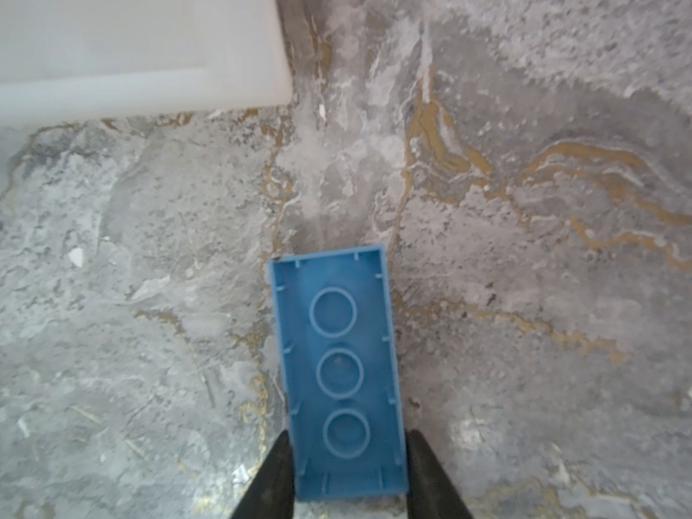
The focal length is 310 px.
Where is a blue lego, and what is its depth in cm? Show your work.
Pixel: (329, 287)
Endpoints: (283, 380), (396, 368)
Apparent size = √((396 - 283)² + (380 - 368)²) = 114 px
Physical size ≈ 3.2 cm
Depth = focal length · physical size / apparent size = 310 · 3.2 / 114 = 8.7 cm
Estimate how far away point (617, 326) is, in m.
0.093
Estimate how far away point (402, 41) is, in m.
0.093
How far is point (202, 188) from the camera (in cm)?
9.9
